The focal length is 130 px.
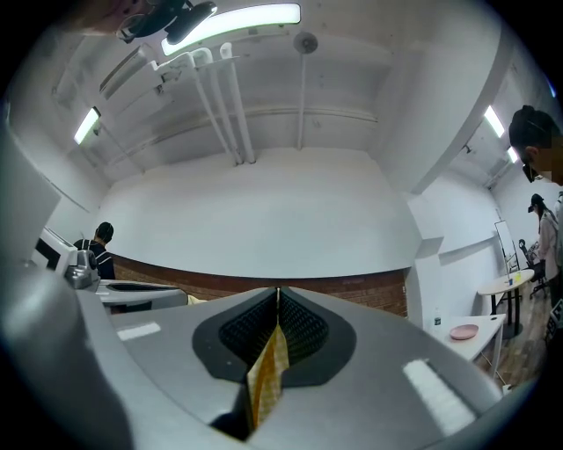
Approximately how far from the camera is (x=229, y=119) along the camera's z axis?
3.719ft

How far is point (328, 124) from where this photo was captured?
1420 millimetres

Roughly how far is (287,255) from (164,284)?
4.668ft

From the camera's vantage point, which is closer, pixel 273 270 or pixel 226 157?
pixel 273 270

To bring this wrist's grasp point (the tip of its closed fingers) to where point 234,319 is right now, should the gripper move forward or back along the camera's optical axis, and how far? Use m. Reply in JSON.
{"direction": "back", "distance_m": 0.044}

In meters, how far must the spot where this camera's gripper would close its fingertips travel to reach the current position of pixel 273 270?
1.001

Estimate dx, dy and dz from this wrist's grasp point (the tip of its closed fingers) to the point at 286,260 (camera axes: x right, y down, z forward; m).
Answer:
(0.054, 0.259, 0.970)

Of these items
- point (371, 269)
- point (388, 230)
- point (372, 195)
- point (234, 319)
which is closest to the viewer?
point (234, 319)

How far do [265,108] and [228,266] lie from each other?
1.852 m

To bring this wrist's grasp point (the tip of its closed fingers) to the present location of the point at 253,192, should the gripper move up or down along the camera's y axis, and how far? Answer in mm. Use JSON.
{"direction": "up", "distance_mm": 390}

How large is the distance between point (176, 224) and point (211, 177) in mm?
734

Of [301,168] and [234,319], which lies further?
[301,168]

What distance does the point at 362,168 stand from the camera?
4.962ft

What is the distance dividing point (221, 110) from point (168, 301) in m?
1.581

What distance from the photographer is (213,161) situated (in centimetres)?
171.6

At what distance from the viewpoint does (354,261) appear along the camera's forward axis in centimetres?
103.6

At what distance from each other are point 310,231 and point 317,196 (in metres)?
0.404

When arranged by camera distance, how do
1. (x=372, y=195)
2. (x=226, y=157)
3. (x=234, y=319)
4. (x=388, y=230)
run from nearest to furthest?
(x=234, y=319) < (x=388, y=230) < (x=372, y=195) < (x=226, y=157)

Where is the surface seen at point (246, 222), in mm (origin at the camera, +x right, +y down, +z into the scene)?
(-323, -2, 1246)

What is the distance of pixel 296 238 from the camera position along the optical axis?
1.155m

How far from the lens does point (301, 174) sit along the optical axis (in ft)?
4.874

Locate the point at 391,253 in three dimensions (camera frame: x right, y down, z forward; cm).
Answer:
(105.8, 29.1, 103.1)

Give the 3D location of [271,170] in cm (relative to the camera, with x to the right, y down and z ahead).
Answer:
(-11.1, -64.2, 154.1)

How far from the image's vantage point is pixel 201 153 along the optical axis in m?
1.755

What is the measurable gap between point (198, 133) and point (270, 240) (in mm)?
1778

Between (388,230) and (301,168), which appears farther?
(301,168)

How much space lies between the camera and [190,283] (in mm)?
1138
